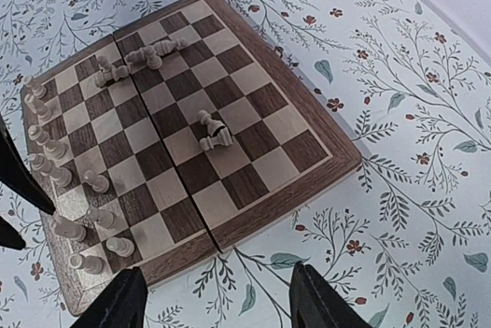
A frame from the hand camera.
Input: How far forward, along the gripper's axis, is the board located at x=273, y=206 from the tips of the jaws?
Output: 12.8 cm.
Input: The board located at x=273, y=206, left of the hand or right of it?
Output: Right.
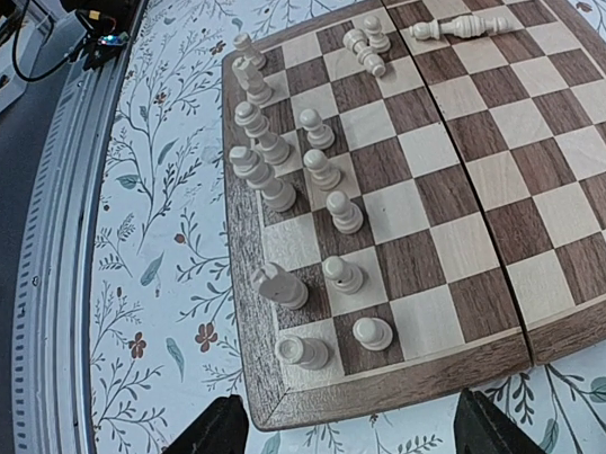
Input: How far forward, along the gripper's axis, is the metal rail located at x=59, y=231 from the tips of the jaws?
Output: 21.7 cm.
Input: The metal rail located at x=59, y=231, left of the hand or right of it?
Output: Left.
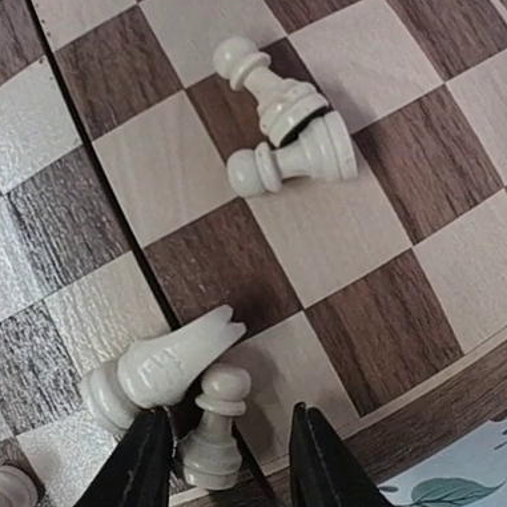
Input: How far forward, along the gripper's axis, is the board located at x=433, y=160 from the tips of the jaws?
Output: 3.4 cm.
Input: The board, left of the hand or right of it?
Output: Right.
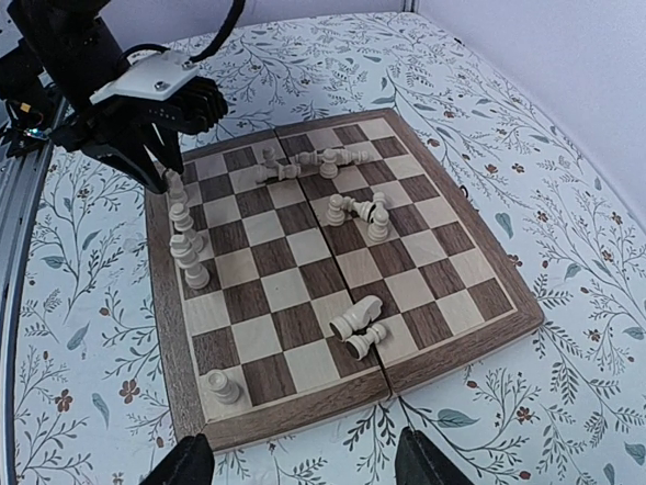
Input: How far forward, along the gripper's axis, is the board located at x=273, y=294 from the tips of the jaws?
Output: 17.3 cm.
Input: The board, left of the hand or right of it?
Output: Left.
